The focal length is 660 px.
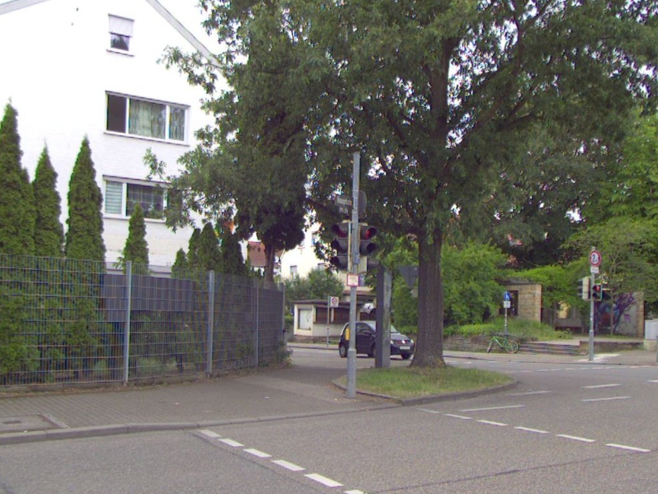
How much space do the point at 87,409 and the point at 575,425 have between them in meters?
6.56

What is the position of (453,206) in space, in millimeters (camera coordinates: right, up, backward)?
(2864, 888, -15883)

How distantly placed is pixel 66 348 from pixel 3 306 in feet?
4.32

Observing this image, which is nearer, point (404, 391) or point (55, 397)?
point (55, 397)

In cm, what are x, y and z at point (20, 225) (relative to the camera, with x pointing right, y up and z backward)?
(-498, 35, -1031)

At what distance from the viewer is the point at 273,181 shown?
1424cm

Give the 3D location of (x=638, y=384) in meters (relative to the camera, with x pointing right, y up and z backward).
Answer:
(6.68, -2.89, -14.80)

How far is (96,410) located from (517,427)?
5553 millimetres

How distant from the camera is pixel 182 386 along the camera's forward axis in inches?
445

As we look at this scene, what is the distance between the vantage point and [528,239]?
49.7m

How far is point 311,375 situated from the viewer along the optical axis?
45.2ft

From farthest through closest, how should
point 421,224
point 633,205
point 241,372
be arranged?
point 633,205 → point 421,224 → point 241,372

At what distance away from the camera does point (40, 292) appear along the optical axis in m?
10.6

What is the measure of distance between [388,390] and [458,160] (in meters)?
6.29

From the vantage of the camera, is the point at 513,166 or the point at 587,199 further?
the point at 587,199

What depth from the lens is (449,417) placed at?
30.9ft

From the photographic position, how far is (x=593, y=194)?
44332mm

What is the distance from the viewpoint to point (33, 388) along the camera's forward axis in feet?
32.1

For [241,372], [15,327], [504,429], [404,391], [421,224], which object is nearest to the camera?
[504,429]

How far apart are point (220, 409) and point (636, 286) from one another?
32876 millimetres

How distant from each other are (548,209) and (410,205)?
36.4 m

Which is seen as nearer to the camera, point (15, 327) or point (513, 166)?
point (15, 327)

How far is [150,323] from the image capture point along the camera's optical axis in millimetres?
12536
